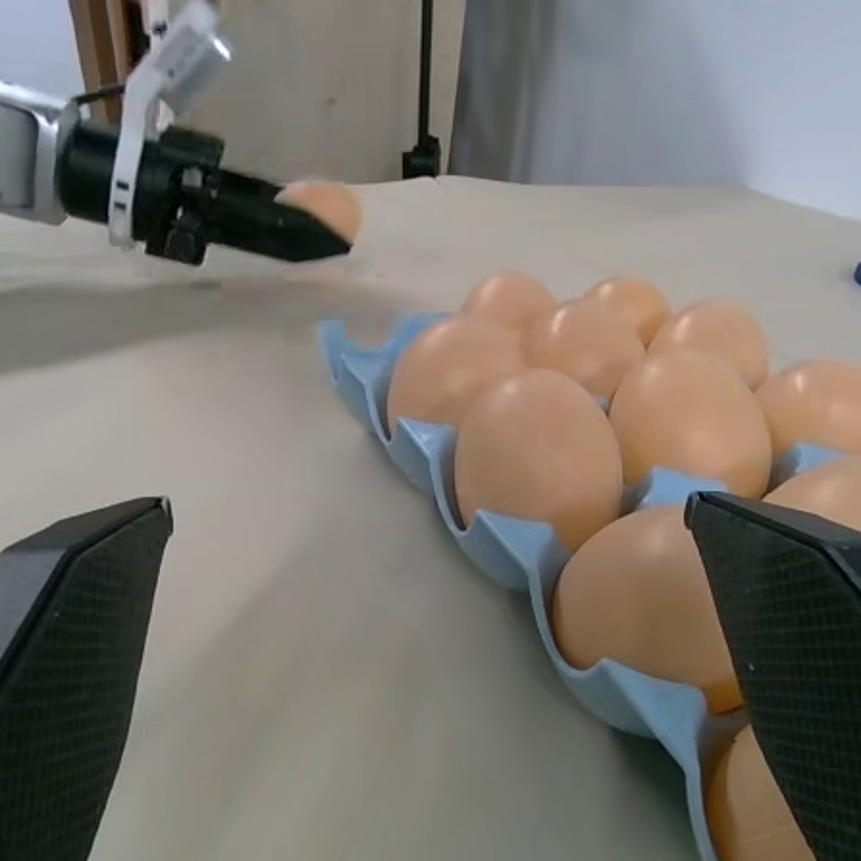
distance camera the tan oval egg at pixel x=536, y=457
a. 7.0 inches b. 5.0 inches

a.

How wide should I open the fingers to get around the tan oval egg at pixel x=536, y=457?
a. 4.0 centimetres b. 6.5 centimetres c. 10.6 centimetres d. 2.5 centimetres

a.

